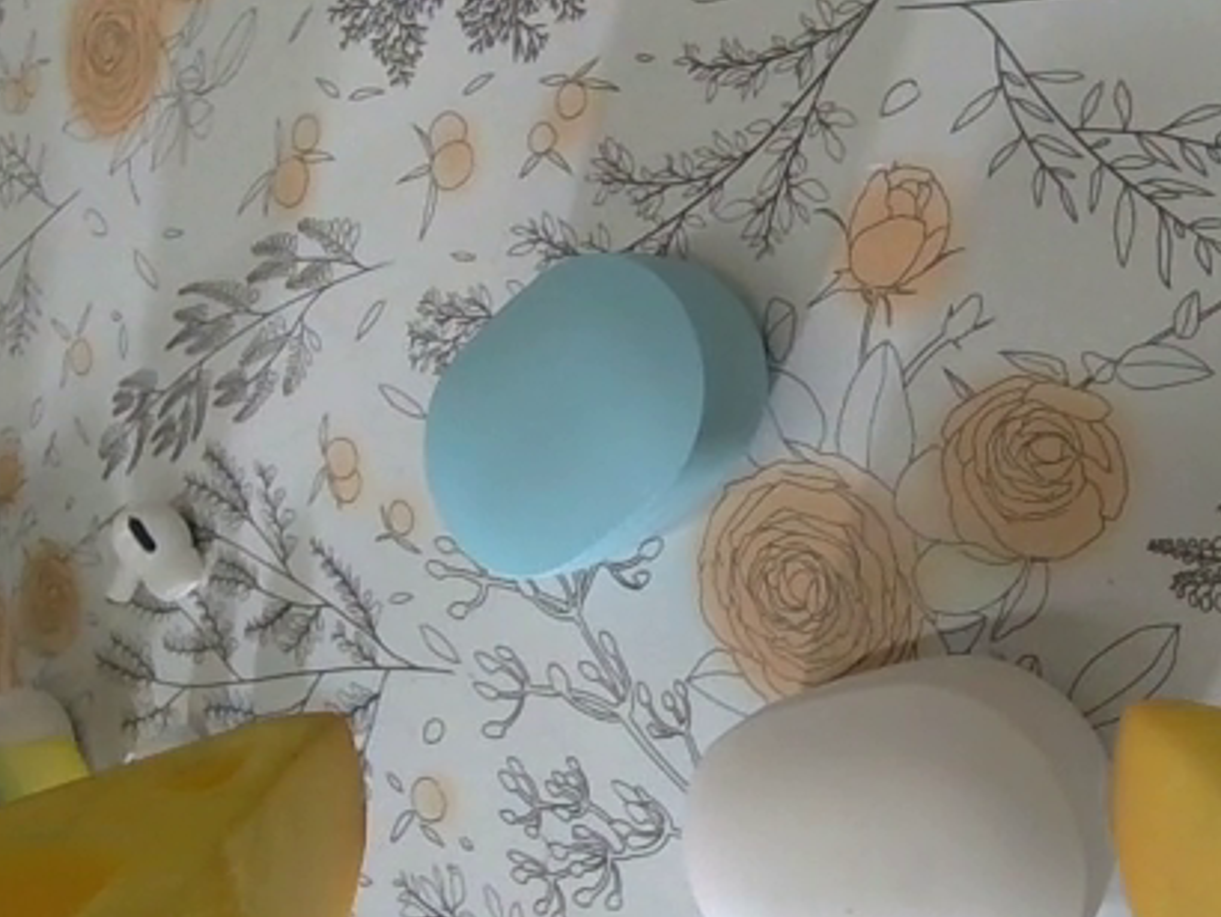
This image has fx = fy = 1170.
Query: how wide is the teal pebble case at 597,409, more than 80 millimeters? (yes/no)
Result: No.
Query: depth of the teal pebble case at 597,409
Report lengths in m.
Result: Depth: 0.172 meters.
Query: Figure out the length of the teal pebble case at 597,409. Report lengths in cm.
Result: It measures roughly 6.0 centimeters.
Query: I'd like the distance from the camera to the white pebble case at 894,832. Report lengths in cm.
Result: Maybe 14.7 centimeters.
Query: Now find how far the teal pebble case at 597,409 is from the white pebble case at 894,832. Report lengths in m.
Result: It's about 0.070 meters.
